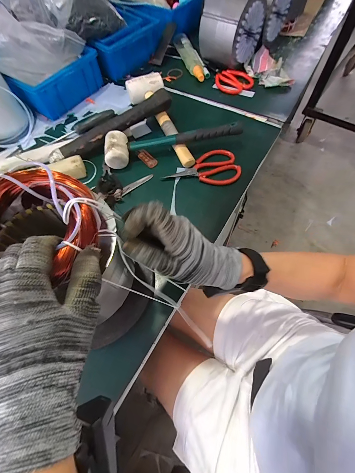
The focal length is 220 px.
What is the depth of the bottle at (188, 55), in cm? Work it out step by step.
Opposite edges: (178, 35), (203, 81)
True span across the line of sight ≈ 14.8 cm
Span in pixels = sqrt((203 - 178)^2 + (81 - 35)^2) = 52 px
Depth = focal length * true span / span in pixels = 220 * 14.8 / 52 = 62.6 cm
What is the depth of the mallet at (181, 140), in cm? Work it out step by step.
Opposite edges: (105, 162), (239, 123)
True span across the line of sight ≈ 29.3 cm
Span in pixels = sqrt((239 - 105)^2 + (162 - 123)^2) = 140 px
Depth = focal length * true span / span in pixels = 220 * 29.3 / 140 = 46.0 cm
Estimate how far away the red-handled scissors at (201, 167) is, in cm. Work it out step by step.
Opposite edges: (163, 177), (240, 176)
True span across the line of sight ≈ 15.9 cm
Span in pixels = sqrt((240 - 163)^2 + (177 - 176)^2) = 77 px
Depth = focal length * true span / span in pixels = 220 * 15.9 / 77 = 45.4 cm
